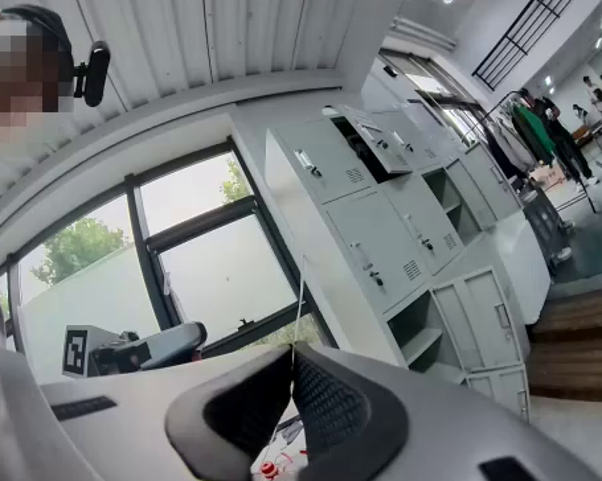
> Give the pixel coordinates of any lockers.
(400, 231)
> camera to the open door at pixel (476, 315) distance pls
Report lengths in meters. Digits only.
0.574
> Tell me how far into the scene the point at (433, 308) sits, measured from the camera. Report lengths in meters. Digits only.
0.736
